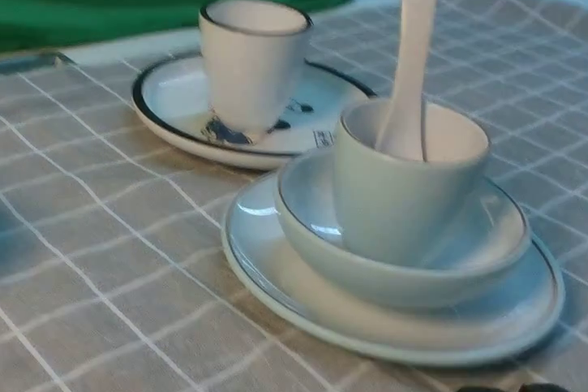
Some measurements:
Along its longest axis, the cup at <255, 32> measures 95 mm.
The distance between the lens and the cup at <255, 32> is 476 mm.
To fit around the cup at <255, 32>, the fingers should spread 66 mm.
